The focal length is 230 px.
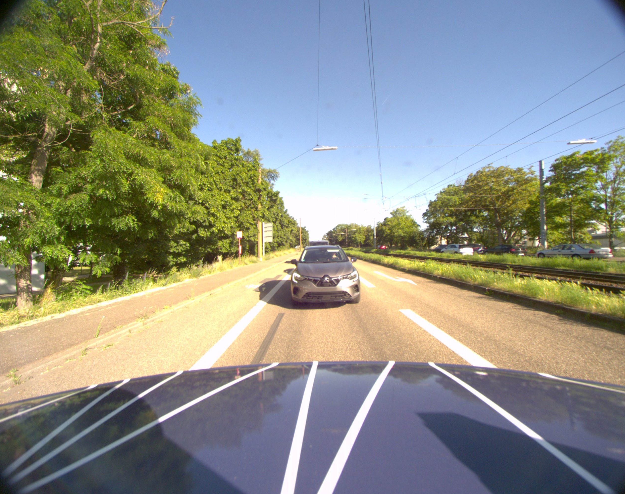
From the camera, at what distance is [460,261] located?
1948 centimetres

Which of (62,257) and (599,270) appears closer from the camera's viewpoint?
(62,257)

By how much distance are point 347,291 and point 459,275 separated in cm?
531

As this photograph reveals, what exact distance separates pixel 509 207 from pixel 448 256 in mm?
21791

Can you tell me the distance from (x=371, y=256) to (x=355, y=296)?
1663 centimetres

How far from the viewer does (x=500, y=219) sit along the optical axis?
32.3 m

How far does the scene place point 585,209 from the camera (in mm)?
25681

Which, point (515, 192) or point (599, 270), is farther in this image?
point (515, 192)

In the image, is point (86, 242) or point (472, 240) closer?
point (86, 242)

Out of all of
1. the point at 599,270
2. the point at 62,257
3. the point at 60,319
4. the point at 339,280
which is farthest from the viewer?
the point at 599,270

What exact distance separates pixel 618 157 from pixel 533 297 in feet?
108

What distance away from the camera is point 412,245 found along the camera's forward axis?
6693cm

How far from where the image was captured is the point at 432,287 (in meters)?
8.49

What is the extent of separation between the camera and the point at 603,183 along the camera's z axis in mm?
24152

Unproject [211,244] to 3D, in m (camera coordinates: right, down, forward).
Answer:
(-6.68, -0.18, 15.11)

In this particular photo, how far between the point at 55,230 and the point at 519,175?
146 feet

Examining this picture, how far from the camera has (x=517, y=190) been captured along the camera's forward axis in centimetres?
3207

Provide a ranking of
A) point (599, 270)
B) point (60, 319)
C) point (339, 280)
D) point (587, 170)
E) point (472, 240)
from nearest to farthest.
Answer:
point (339, 280) < point (60, 319) < point (599, 270) < point (587, 170) < point (472, 240)

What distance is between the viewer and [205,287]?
9.78 meters

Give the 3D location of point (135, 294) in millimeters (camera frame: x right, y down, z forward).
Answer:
(-6315, 1685, 8151)

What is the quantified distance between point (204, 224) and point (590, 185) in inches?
1331

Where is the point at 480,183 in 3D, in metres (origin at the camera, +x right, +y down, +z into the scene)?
(23.10, -8.71, 30.52)

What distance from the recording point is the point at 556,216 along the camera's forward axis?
30261mm
